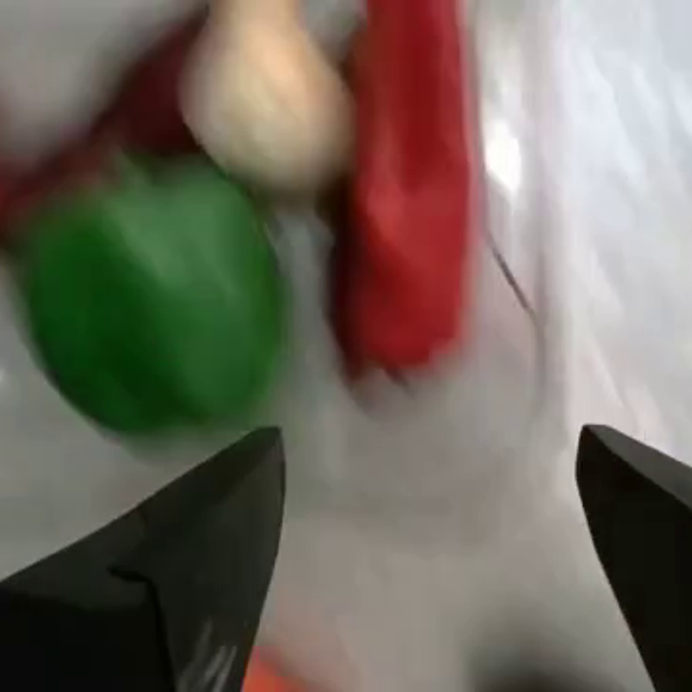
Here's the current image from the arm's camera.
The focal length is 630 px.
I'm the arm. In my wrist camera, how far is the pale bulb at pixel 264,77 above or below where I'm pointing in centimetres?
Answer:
I'd say 6.5cm up.
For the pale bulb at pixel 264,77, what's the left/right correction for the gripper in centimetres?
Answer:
I'd say 3.8cm left.
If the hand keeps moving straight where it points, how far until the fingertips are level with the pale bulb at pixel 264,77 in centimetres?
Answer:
8.2cm or so.
